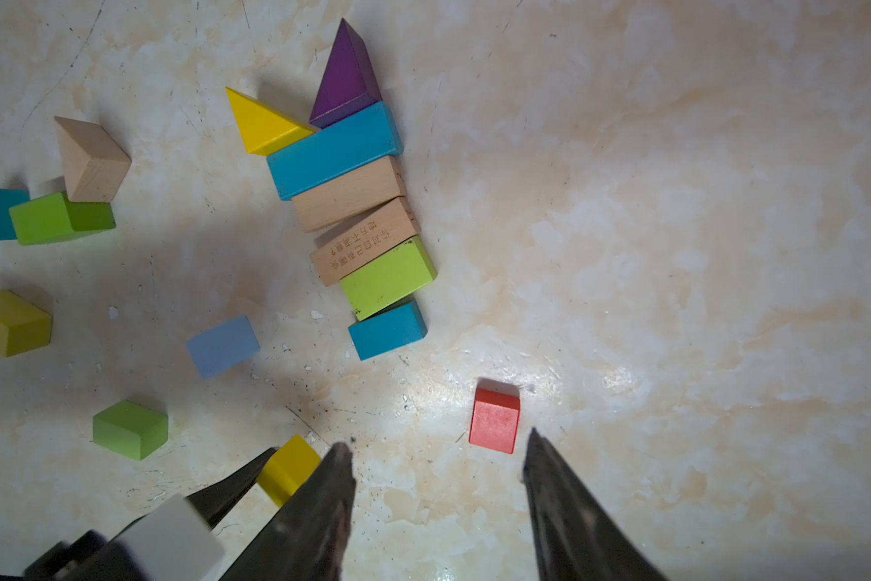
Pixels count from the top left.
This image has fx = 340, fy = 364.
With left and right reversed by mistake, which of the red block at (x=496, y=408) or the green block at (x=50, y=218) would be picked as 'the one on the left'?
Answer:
the red block
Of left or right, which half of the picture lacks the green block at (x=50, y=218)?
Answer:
right
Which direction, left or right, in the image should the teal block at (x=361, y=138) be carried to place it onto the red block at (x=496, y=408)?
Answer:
right
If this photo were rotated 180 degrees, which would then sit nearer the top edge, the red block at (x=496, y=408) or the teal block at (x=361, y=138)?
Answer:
the red block
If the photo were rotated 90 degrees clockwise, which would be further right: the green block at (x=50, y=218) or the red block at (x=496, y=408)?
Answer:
the green block
